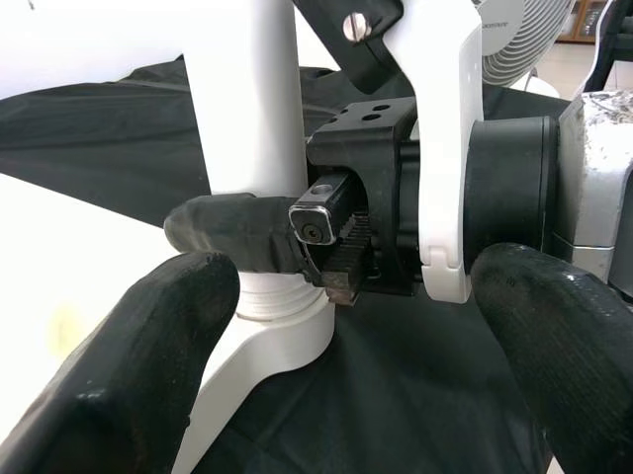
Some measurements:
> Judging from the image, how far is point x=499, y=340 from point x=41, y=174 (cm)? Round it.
The distance separating point x=499, y=340 and point x=41, y=174 is roughly 42 centimeters.
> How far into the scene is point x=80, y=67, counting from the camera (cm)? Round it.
From the lens, point x=80, y=67 is about 58 centimeters away.
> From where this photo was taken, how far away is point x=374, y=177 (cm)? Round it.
The depth of point x=374, y=177 is 11 centimeters.
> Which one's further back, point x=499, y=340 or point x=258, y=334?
Of point x=499, y=340 and point x=258, y=334, the more remote from the camera is point x=258, y=334.
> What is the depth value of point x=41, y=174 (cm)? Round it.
Point x=41, y=174 sits 37 centimeters from the camera.
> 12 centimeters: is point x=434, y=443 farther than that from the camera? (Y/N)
Y
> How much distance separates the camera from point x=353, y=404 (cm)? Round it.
Relative to the camera, point x=353, y=404 sits at a depth of 18 centimeters.
